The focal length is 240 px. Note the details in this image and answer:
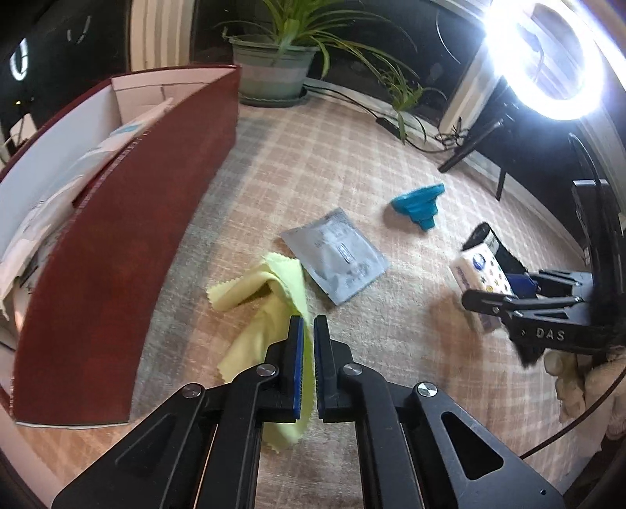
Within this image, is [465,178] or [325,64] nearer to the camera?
[325,64]

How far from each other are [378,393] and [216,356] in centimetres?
11.4

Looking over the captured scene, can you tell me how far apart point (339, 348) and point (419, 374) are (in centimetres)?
11.5

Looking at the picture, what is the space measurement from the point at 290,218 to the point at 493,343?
248mm

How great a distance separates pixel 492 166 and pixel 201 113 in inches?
24.93

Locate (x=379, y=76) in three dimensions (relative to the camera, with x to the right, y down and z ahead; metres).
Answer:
(0.119, -0.305, 0.302)

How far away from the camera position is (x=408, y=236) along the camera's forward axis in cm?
23.7

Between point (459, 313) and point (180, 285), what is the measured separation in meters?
0.247

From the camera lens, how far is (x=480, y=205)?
0.331m

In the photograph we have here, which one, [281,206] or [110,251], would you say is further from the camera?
[281,206]

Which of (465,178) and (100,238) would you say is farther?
(465,178)

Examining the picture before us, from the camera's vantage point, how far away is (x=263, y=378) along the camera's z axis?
0.229 ft

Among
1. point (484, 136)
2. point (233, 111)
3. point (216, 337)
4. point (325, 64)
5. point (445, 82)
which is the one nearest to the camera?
point (216, 337)

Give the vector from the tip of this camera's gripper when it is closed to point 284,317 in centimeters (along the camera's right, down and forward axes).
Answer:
(-1.5, 0.2, 2.1)

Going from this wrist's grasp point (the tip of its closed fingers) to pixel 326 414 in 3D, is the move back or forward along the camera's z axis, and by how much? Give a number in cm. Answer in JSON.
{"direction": "back", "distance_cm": 6.8}

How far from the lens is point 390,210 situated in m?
0.252

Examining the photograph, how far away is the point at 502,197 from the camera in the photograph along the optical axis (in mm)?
393

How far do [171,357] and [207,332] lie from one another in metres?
0.031

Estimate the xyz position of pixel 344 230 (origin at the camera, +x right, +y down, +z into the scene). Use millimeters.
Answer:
(32, -26, 210)

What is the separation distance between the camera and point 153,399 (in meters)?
0.112

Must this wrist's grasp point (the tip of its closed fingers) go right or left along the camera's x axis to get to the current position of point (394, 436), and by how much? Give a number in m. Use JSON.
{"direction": "right", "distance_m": 0.021}

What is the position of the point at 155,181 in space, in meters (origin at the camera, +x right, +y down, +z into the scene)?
(-0.088, -0.046, 0.115)

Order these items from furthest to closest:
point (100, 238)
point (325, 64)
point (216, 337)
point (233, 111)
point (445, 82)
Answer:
point (445, 82) → point (325, 64) → point (233, 111) → point (216, 337) → point (100, 238)

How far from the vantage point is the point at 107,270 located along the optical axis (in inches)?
3.33

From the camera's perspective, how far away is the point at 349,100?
16.38 inches

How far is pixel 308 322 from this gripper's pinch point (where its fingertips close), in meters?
0.029

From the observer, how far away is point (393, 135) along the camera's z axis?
38.0 centimetres
